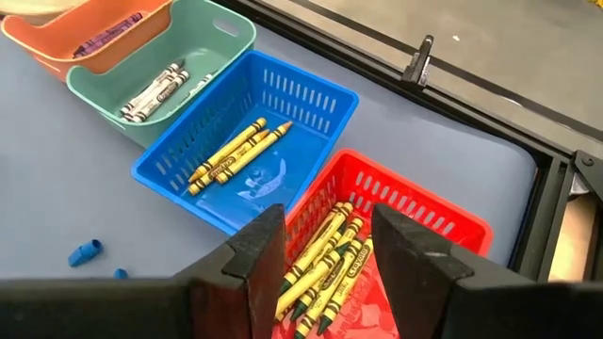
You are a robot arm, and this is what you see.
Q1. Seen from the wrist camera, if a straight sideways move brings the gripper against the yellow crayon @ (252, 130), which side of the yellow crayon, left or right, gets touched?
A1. right

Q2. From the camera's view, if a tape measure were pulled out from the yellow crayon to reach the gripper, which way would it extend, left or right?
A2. right

